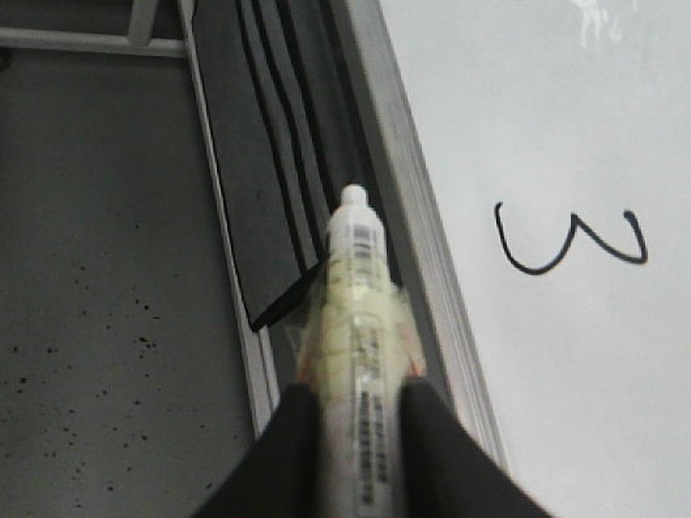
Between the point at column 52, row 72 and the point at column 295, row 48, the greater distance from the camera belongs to the point at column 52, row 72.
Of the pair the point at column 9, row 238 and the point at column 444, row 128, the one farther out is the point at column 9, row 238.
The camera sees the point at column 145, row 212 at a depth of 113.4 centimetres.
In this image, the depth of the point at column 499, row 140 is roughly 31.5 centimetres.
